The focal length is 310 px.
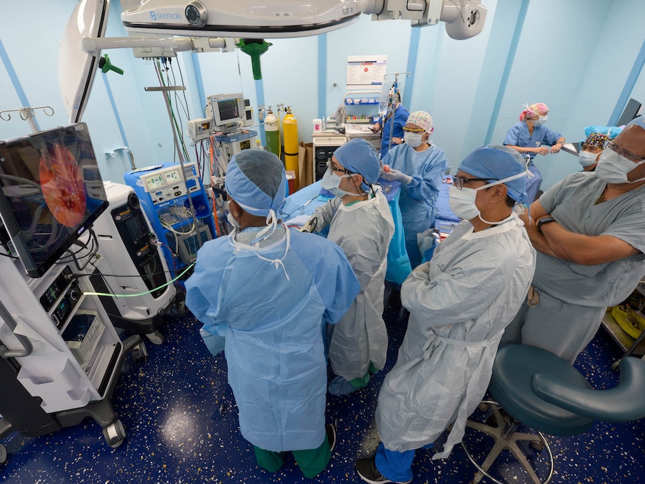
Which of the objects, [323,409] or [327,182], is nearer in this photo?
[323,409]

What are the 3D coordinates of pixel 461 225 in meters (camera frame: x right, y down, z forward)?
(0.58, -0.07, 1.31)

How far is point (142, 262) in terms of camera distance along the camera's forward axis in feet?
6.70

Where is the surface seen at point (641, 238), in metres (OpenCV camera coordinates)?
(1.18, -0.01, 1.21)

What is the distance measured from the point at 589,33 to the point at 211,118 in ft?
14.7

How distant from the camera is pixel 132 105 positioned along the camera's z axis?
405 cm

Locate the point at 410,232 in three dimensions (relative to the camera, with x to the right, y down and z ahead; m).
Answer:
(0.71, -0.08, 2.53)

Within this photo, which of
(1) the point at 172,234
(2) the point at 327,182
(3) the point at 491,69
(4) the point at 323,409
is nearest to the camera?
(4) the point at 323,409

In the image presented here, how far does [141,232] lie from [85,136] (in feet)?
2.51

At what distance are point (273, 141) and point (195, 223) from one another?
2692 mm

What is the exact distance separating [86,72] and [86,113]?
2.96 meters

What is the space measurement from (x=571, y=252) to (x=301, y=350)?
114 cm

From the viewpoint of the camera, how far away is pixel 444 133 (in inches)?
175

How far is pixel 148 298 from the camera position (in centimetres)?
211

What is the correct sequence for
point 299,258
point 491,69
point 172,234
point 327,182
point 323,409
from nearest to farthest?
point 299,258 < point 323,409 < point 327,182 < point 172,234 < point 491,69

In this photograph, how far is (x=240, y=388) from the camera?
1238 mm

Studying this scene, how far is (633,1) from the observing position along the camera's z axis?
3.39 meters

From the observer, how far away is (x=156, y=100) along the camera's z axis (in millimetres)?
4315

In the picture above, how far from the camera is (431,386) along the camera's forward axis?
4.08 ft

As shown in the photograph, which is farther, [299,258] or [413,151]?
[413,151]

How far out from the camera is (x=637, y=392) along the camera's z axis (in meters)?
1.01

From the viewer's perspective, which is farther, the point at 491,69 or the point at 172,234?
the point at 491,69

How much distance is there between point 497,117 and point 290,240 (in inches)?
173
